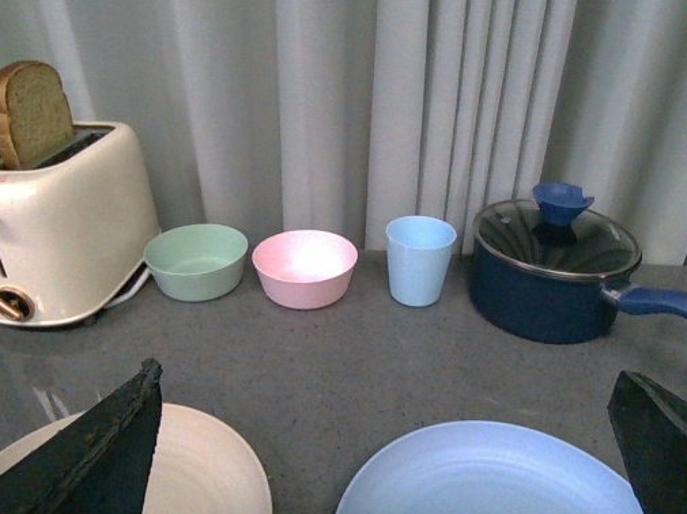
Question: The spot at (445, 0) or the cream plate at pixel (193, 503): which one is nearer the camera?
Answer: the cream plate at pixel (193, 503)

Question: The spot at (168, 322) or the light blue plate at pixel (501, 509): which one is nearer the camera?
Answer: the light blue plate at pixel (501, 509)

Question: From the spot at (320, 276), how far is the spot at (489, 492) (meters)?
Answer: about 0.326 m

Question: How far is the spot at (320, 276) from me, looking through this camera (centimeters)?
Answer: about 64.8 cm

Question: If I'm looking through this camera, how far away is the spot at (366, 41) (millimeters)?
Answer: about 613 mm

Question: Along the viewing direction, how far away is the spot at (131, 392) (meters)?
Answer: about 0.088 m

